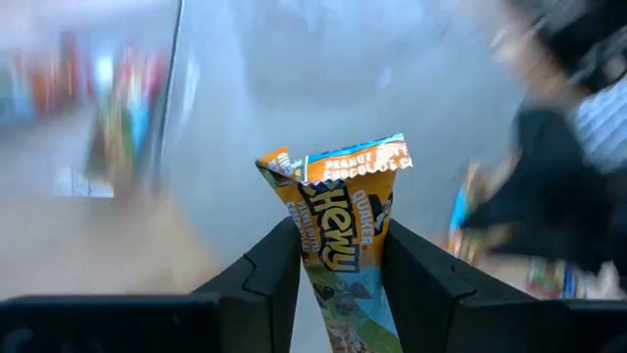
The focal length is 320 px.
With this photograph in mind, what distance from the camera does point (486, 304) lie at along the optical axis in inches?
2.00

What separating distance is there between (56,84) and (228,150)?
0.138 metres

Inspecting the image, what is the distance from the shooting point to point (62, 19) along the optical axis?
0.266 meters

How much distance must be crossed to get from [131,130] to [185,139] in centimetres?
4.1

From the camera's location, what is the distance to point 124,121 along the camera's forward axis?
25.1 cm

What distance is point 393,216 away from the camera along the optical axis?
0.320m

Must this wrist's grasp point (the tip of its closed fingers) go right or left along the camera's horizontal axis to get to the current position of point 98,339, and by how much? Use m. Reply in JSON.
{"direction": "left", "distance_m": 0.035}

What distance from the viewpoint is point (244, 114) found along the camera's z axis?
299 mm

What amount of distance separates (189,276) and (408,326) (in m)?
0.197

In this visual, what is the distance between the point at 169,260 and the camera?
0.233m

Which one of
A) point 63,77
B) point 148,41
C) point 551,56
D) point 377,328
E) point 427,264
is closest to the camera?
point 427,264

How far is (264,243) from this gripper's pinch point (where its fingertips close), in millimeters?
35

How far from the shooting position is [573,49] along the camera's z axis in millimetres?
540

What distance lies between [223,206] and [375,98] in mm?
216

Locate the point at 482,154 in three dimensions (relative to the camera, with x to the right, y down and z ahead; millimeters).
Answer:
(217, -33, 411)

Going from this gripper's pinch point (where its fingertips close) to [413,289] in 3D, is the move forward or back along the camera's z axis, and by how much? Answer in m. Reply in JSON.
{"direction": "back", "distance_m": 0.035}

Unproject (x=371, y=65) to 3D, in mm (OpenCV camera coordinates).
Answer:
(68, -140, 387)

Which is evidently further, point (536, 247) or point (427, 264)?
point (536, 247)

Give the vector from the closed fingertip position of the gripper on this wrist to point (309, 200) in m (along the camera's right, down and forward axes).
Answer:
(-0.012, -0.014, -0.026)

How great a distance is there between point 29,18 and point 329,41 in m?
0.277

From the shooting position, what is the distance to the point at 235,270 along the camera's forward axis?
69 millimetres

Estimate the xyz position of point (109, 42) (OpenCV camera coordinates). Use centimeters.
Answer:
(-18.0, -11.9, 27.3)

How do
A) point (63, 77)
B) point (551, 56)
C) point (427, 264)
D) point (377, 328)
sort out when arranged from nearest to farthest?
point (427, 264) → point (377, 328) → point (63, 77) → point (551, 56)

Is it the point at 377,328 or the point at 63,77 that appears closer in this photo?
the point at 377,328

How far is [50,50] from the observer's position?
0.252m

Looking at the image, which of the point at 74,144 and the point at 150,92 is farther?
the point at 150,92

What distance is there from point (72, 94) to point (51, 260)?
0.411 feet
